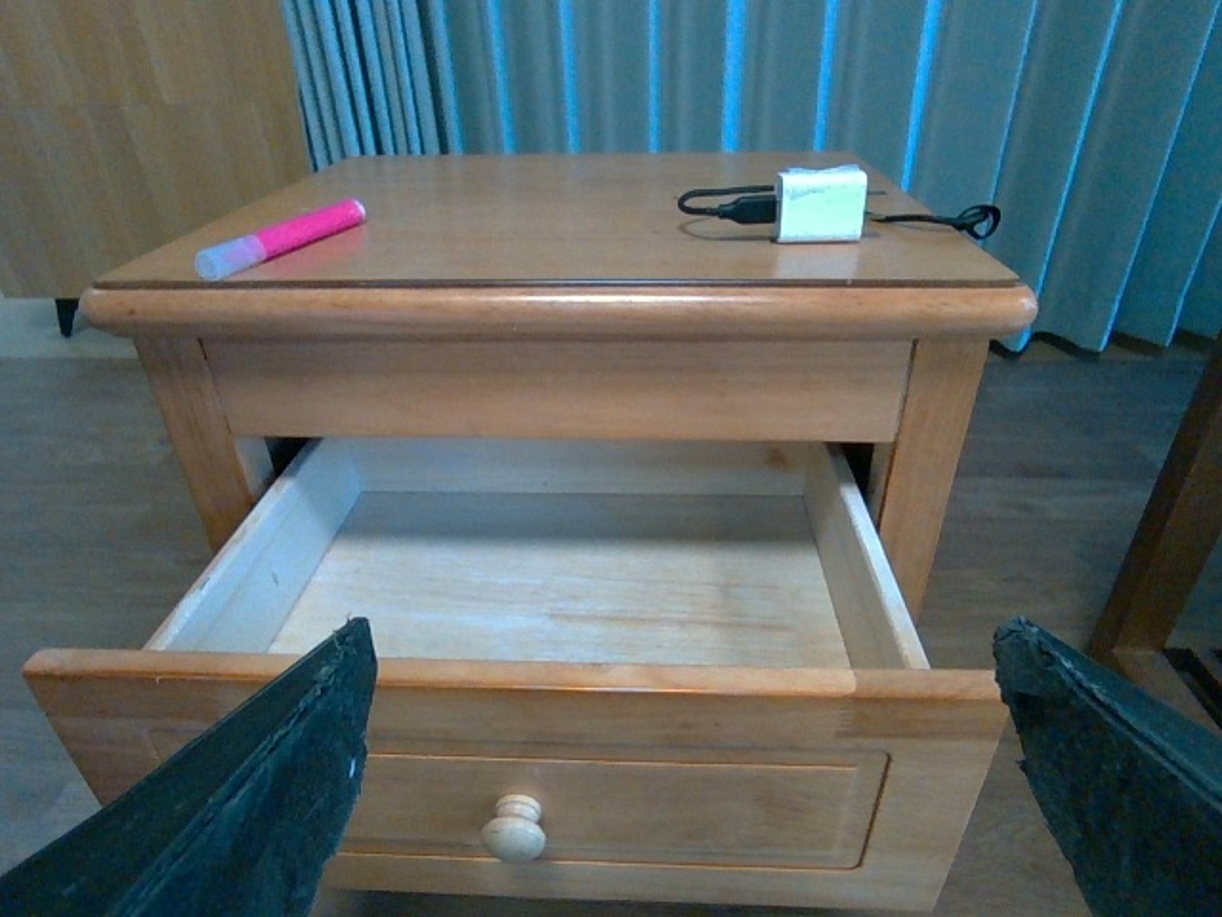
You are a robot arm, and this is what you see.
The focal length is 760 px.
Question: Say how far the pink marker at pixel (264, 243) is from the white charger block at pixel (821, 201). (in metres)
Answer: about 0.304 metres

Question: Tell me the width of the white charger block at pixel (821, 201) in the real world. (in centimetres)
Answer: about 4.8 centimetres

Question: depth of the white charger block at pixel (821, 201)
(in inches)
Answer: about 16.3 inches

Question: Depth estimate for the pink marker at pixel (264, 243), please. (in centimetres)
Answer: about 41.0 centimetres

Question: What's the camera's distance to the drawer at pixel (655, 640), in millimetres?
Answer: about 444 millimetres

